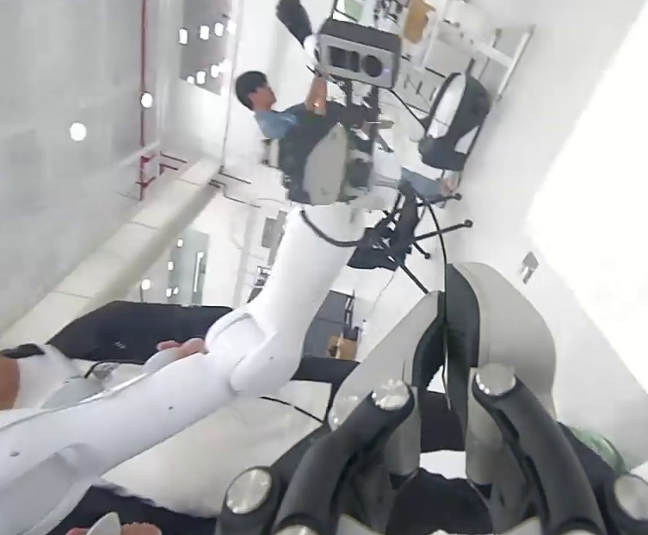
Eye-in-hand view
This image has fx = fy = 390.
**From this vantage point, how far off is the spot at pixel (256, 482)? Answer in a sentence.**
In this image, the depth of the spot at pixel (256, 482) is roughly 0.077 meters.

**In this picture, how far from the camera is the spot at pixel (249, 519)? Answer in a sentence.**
Looking through the camera, the spot at pixel (249, 519) is about 0.072 meters away.

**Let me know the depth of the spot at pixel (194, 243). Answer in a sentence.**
The spot at pixel (194, 243) is at a depth of 6.605 meters.

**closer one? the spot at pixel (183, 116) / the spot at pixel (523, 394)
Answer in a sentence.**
Of the spot at pixel (523, 394) and the spot at pixel (183, 116), the one nearer the lens is the spot at pixel (523, 394).

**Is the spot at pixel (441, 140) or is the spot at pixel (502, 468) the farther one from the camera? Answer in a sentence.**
When the spot at pixel (441, 140) and the spot at pixel (502, 468) are compared by camera distance, the farther is the spot at pixel (441, 140).

